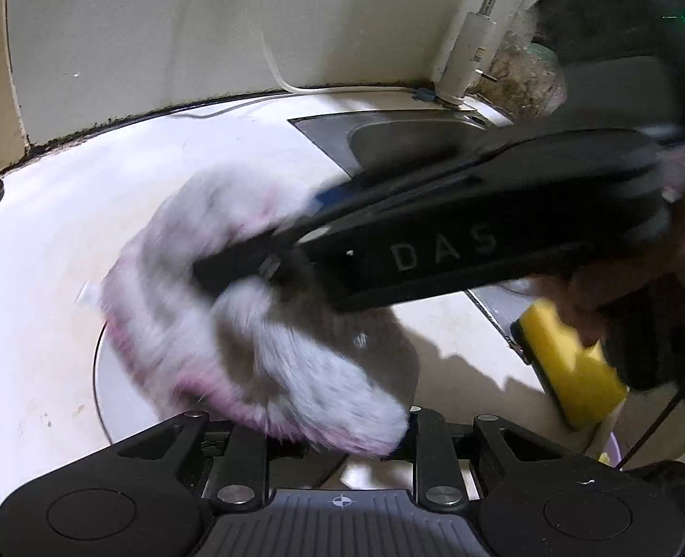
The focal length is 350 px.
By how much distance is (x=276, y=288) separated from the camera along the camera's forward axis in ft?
0.343

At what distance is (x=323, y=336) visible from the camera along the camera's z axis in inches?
4.05

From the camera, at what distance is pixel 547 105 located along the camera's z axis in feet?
1.956

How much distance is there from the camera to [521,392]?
238 millimetres

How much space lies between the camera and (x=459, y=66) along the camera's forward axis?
1.715ft

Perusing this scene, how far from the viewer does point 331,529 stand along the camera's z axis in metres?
0.047

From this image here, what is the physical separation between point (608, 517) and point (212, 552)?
0.067 meters

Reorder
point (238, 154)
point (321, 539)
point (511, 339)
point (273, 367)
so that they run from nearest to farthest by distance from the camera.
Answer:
point (321, 539)
point (273, 367)
point (511, 339)
point (238, 154)

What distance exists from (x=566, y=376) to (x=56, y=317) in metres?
0.376

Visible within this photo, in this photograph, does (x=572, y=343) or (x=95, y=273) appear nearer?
(x=95, y=273)

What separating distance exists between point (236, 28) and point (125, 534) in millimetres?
454

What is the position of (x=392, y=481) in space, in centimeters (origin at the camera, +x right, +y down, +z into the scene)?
(2.9, 11.6, 17.7)

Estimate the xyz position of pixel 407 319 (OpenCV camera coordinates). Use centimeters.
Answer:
(4.8, 3.0, 25.6)

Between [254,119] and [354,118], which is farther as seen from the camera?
[354,118]

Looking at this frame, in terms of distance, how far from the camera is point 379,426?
0.318 ft

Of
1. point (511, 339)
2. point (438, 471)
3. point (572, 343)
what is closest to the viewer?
point (438, 471)

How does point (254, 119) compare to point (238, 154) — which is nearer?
point (238, 154)

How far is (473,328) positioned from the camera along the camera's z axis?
0.266 metres

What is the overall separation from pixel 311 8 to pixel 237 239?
41.7 cm

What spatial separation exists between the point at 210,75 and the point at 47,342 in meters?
0.349

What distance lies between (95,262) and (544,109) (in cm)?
80.5

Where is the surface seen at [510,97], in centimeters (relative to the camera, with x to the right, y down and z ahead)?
(37.1, -41.1, 65.2)

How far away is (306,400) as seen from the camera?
9.5 cm
